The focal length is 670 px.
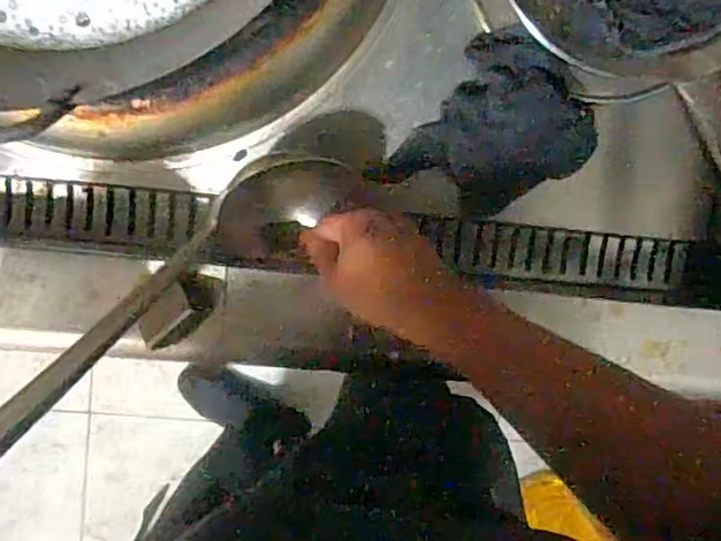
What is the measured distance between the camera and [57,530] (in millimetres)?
1328

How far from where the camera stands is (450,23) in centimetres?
54.7

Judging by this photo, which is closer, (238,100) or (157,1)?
(157,1)

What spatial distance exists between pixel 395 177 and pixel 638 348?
24.3cm

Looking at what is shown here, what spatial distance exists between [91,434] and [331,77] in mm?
1028

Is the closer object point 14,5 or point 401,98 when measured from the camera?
point 14,5

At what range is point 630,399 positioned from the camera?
395 mm

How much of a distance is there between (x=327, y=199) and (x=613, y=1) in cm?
28.5

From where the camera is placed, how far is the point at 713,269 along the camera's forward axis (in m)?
0.55

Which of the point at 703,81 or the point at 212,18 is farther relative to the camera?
the point at 703,81

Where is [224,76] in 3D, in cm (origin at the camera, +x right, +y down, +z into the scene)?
(-9.4, -13.9, 48.1)

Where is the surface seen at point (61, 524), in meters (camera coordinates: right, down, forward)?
(-0.558, 0.479, 1.331)

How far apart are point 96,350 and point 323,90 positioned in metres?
0.28

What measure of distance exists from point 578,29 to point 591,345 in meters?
0.26

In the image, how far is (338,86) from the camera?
55.6cm

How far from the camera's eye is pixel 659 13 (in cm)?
51.7

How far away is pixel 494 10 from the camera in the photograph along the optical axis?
0.54m

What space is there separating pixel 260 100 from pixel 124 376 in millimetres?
956

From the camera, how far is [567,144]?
54.7 cm

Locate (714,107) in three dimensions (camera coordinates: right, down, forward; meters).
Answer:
(0.270, -0.124, 0.483)

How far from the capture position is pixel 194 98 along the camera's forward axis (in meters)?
0.49
